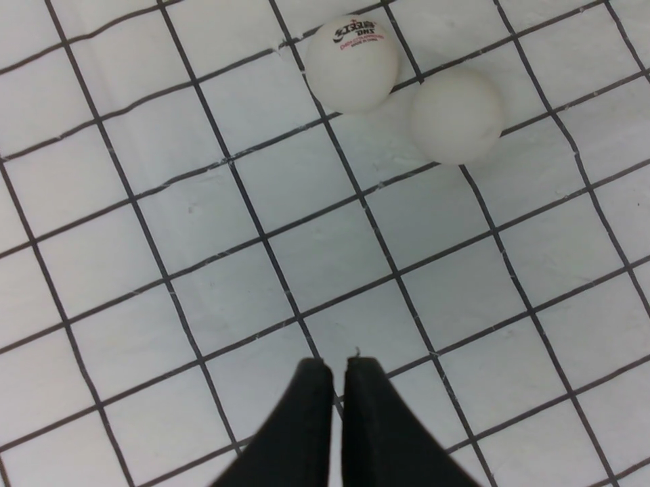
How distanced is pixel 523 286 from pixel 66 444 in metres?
0.209

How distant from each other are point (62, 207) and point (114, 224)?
24mm

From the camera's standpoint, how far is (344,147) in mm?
277

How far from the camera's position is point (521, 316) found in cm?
26.8

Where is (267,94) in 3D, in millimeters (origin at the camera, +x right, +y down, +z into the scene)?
(-26, -68, 280)

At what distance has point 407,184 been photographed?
275 millimetres

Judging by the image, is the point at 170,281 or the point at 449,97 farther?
the point at 170,281

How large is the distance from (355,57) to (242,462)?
0.645 ft

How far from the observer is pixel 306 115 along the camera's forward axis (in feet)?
0.913

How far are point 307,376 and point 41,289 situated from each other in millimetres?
203

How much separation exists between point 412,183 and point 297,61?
0.077m

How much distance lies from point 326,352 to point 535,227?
109mm

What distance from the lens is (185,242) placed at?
0.889 ft

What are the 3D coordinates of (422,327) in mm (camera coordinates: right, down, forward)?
(43, 37, 267)

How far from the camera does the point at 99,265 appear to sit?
0.884 feet

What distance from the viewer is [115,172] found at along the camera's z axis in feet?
0.901

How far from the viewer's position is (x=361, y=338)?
0.266 metres

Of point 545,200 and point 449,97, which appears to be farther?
point 545,200

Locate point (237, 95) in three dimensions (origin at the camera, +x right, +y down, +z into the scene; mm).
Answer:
(-40, -67, 279)

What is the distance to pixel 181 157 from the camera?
0.905 feet
